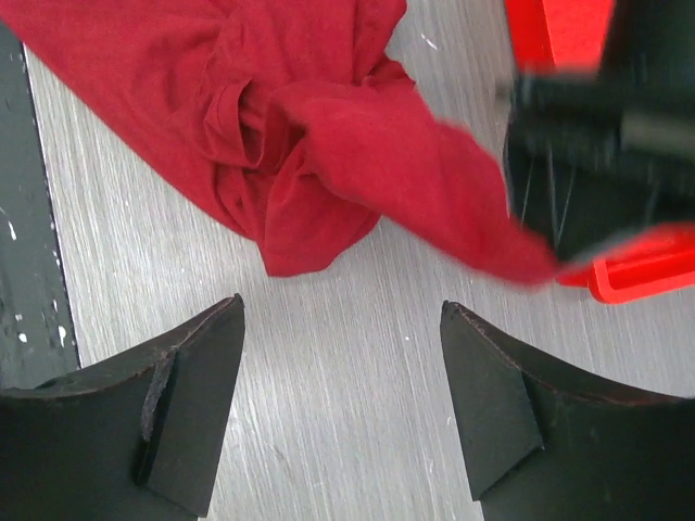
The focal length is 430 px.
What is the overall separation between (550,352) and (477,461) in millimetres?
401

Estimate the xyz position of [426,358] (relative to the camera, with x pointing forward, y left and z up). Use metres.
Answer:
(0.427, -0.077, -0.099)

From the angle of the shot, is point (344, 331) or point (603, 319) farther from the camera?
point (603, 319)

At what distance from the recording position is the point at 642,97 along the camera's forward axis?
0.393 feet

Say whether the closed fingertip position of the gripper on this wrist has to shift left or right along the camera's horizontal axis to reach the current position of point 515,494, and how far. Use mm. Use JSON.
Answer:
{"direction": "right", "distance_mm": 36}

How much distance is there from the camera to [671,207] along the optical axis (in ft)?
0.409

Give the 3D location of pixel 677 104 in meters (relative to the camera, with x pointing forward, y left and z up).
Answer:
(0.115, -0.089, 0.042)

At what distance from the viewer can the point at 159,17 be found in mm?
377

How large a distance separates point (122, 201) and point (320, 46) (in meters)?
0.229

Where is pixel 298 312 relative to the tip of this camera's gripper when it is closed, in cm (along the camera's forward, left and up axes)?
(25.0, 4.5, -3.1)

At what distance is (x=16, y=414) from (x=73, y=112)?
1.309 ft

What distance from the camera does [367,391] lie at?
0.411 meters

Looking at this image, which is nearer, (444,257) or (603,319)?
(444,257)

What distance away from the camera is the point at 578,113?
0.437 feet

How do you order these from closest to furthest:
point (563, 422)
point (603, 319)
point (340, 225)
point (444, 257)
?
1. point (563, 422)
2. point (340, 225)
3. point (444, 257)
4. point (603, 319)

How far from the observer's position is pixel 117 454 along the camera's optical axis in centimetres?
7.0

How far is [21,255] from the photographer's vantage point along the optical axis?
348mm

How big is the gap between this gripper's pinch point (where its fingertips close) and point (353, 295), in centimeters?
26.4

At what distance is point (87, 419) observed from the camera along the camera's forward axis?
0.201ft

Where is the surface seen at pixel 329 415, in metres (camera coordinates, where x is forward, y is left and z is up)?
(0.402, 0.019, -0.147)

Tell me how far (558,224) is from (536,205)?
0.012 metres

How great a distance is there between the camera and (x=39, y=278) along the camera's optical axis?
0.350 m

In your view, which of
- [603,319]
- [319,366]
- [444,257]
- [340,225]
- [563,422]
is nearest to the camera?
[563,422]

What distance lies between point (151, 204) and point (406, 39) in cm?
30.2

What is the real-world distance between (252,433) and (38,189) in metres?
0.279

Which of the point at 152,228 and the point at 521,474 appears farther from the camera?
the point at 152,228

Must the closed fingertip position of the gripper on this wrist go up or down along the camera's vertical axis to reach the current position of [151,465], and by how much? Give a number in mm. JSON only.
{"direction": "down", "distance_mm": 22}
